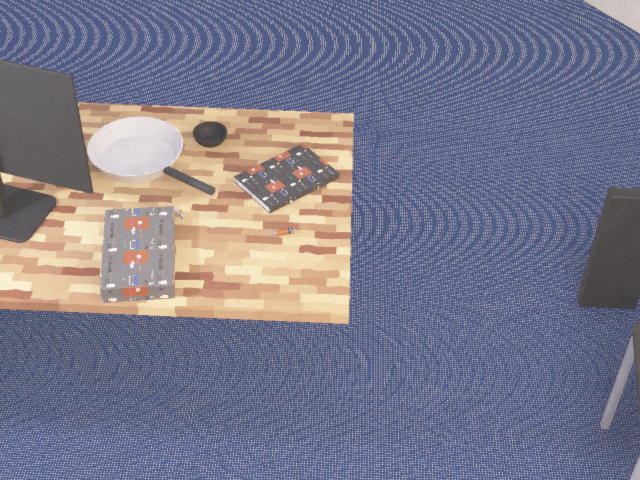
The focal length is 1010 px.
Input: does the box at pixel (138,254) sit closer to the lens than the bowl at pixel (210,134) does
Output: Yep
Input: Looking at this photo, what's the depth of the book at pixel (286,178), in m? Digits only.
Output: 2.5
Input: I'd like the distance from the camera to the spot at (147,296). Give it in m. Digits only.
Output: 2.2
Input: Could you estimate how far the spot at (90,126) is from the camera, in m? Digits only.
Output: 2.7
